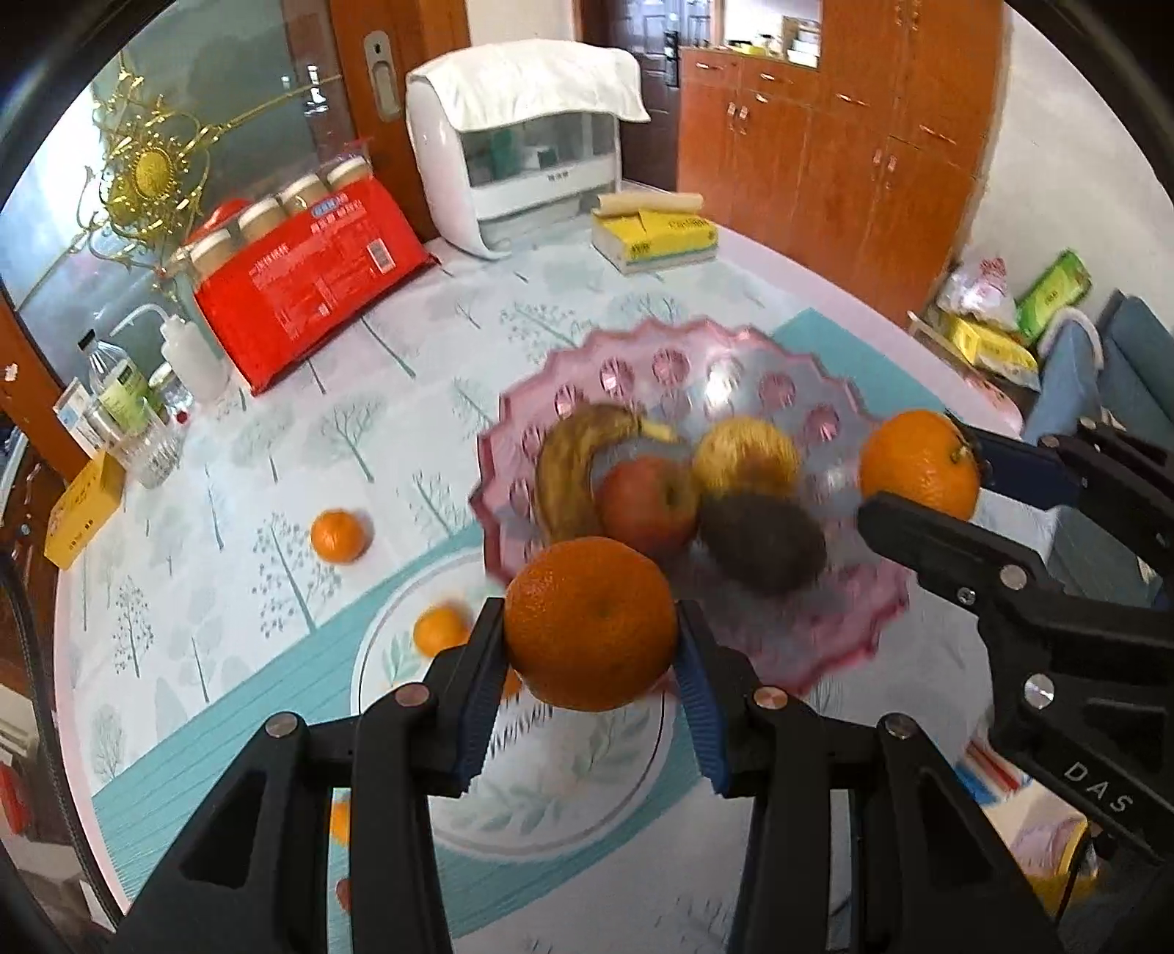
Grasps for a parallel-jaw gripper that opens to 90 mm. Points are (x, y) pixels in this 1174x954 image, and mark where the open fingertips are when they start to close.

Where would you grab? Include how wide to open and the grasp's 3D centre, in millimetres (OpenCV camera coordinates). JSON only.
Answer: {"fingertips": [[320, 575], [373, 516]], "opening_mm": 61, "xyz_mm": [-174, 35, 297]}

